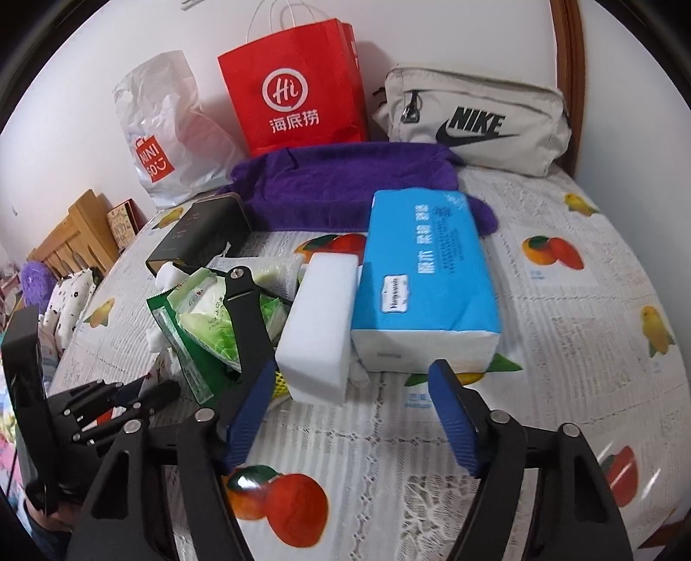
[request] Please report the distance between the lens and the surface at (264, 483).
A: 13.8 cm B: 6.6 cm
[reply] A
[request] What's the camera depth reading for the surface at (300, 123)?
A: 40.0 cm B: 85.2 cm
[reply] A
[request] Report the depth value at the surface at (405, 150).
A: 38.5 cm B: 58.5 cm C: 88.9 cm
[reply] A
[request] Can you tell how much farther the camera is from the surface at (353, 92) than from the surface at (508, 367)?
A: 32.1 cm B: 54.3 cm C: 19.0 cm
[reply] C
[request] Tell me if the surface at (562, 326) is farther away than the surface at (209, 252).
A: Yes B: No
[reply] B
